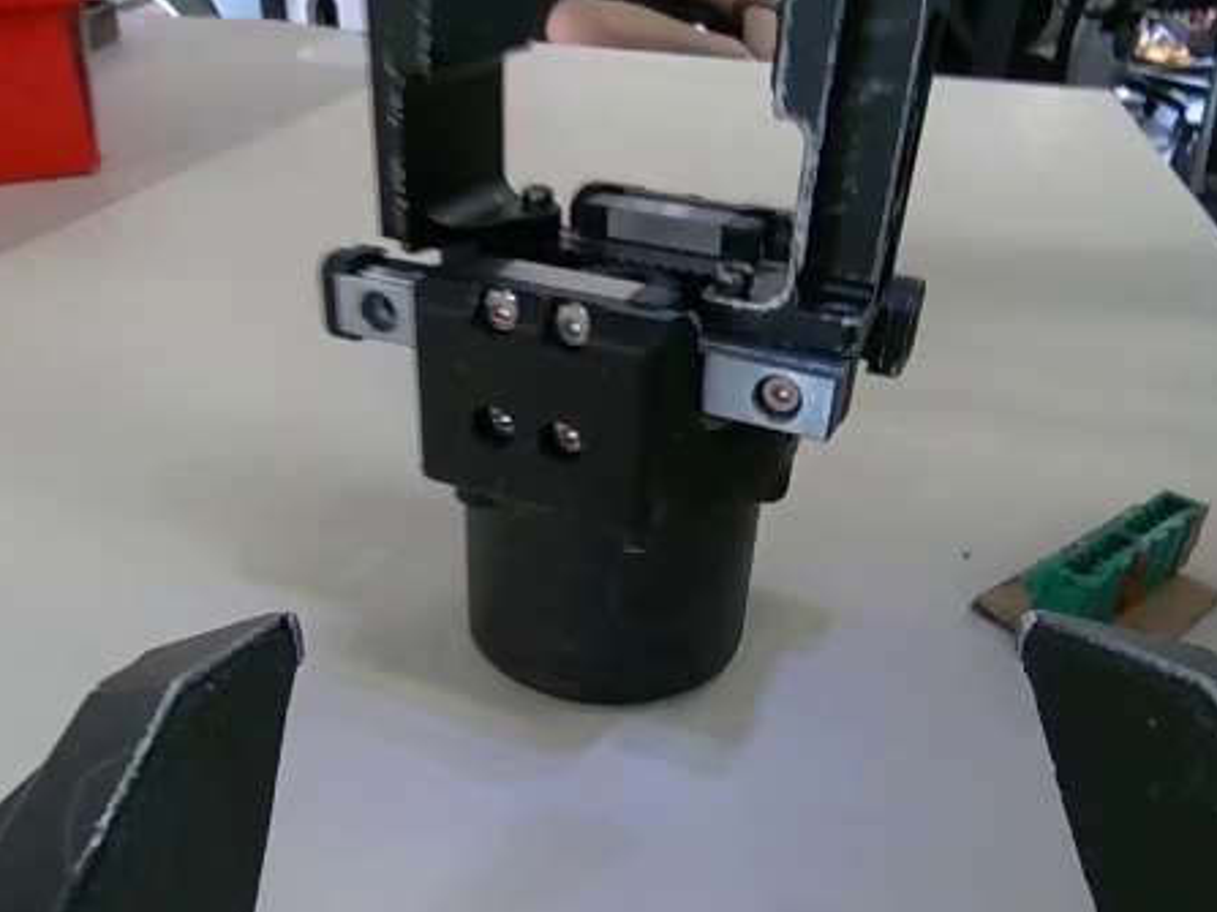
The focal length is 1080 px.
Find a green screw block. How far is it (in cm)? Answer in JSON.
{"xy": [1139, 551], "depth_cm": 18.4}
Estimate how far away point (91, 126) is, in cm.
40.0
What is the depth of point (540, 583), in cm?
16.0
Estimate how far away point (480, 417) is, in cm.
14.4
